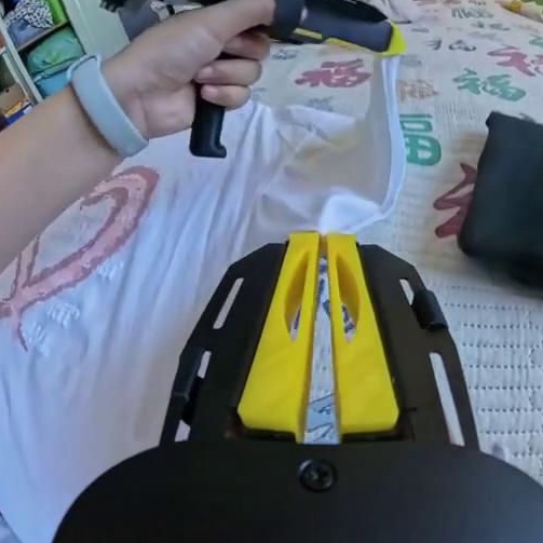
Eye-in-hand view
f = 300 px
Depth reading at the white t-shirt located at column 160, row 321 (inches)? Leave out the unit. Answer: 8.6
Looking at this photo, what's the depth of the spot at column 406, row 487 (inches)? Leave out the unit. Answer: 1.7
The spot at column 229, row 401 is how far from the camera (inches)? Leave out the unit. Answer: 2.6
For this image, determine the depth of the spot at column 460, row 17. [inches] Leave out the unit. Answer: 19.4
Check: the spot at column 538, row 233 nearer than 3 in to camera? Write 1 for yes and 0 for no. Answer: 0
Any idea how far the white t-shirt located at column 160, row 321 is from the spot at column 538, row 233 (inches)? Leave out the unit. Answer: 10.2
Measure how far the spot at column 406, row 487 and the spot at column 170, row 209 are from each other. [inches] Leave out the unit. Answer: 11.2
How much distance lies between the spot at column 460, row 17 and the spot at column 229, row 401, point to point (inches)? Leave out the unit. Answer: 36.4
